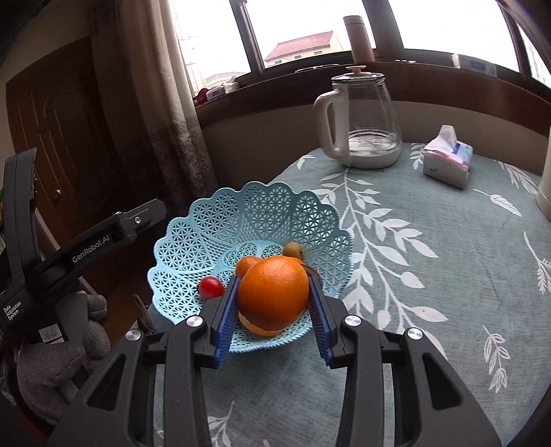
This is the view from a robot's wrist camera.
The range from the camera to the point at (x=103, y=154) is 42.4 inches.
Of the point at (x=309, y=209) and the point at (x=111, y=249), the one nearer the lens is the point at (x=111, y=249).
In terms of distance to the camera, between the point at (x=345, y=56) and the point at (x=380, y=309) the larger belongs to the point at (x=345, y=56).
The distance between the camera and the point at (x=177, y=188) comes out to 40.6 inches.
